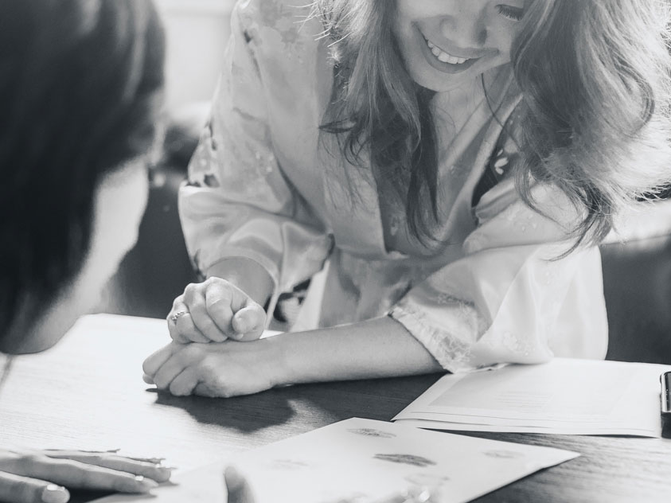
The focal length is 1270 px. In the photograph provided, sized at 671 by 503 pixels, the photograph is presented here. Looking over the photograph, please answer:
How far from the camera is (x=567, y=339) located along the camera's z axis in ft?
5.59

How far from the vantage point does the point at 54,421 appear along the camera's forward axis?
109 centimetres

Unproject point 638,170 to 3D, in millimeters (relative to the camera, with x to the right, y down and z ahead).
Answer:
(343, -91, 1446)

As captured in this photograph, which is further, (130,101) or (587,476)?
(587,476)

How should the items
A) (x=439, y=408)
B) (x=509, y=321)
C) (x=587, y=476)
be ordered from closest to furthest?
(x=587, y=476) < (x=439, y=408) < (x=509, y=321)

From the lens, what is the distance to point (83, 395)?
3.88ft

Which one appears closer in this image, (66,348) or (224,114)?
(66,348)

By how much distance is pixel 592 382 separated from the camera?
1.21 m

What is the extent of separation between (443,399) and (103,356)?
400 mm

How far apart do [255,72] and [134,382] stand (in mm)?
532

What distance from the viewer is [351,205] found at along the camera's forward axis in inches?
61.6

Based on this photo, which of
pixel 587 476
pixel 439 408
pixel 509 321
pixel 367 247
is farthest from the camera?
pixel 367 247

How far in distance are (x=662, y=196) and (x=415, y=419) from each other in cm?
205

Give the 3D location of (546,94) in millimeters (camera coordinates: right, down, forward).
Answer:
(224, -167, 1356)

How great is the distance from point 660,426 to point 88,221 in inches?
23.7

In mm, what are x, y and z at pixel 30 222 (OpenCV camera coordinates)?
(-134, -13, 559)

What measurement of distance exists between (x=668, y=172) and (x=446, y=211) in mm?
267

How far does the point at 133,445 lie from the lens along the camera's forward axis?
1011mm

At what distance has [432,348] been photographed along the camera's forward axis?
4.28ft

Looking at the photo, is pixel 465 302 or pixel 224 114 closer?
pixel 465 302

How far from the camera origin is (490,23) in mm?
1352

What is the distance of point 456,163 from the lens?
1.57 metres

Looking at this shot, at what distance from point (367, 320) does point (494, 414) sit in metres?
0.39
